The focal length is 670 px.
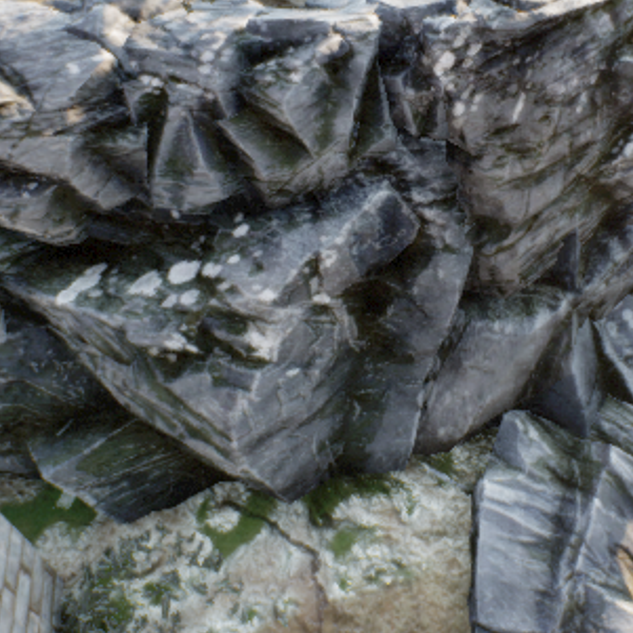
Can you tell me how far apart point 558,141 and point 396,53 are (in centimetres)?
220

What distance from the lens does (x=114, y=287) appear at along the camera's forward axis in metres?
8.31

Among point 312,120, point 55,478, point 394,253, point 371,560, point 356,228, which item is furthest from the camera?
point 371,560

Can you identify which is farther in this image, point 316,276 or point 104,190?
point 316,276

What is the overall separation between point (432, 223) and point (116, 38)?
392cm

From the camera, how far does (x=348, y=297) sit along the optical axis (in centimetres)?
832

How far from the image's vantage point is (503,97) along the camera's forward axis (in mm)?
6772

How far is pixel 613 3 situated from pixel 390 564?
25.8ft

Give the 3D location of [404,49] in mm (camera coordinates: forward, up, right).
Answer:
(6632, 2805, 912)

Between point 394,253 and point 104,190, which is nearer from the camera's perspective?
point 104,190

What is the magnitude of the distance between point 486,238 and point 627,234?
3400 millimetres

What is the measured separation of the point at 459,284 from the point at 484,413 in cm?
271

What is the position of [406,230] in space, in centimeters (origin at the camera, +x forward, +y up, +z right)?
(788, 104, 108)

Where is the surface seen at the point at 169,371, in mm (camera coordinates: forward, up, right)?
(8386, -527, -1617)

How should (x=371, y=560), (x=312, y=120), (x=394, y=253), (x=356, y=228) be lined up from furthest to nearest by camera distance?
(x=371, y=560)
(x=394, y=253)
(x=356, y=228)
(x=312, y=120)

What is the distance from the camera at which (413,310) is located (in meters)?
8.74

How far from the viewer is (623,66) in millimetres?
6774

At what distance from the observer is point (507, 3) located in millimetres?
6338

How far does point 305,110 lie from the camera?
21.9 feet

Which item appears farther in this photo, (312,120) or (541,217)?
(541,217)

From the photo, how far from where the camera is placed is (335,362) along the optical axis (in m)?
8.97

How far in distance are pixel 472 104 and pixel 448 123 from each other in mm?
360

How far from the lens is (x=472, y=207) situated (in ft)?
26.0
